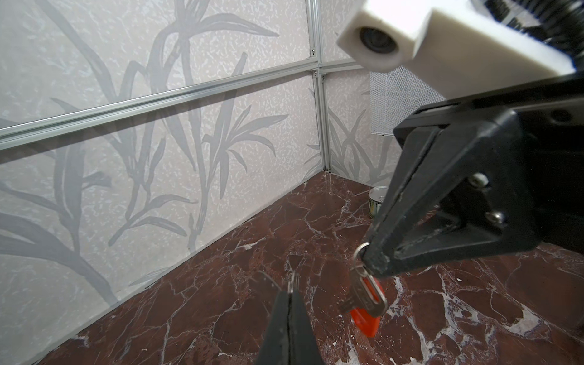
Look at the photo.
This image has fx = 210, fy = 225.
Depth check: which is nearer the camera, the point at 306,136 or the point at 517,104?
the point at 517,104
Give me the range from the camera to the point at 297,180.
84.7 cm
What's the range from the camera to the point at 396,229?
10.6 cm
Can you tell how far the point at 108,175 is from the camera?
46.2 cm
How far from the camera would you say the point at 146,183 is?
51.7 cm
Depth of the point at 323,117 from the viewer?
84.3 cm
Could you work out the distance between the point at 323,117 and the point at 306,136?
10.0 cm
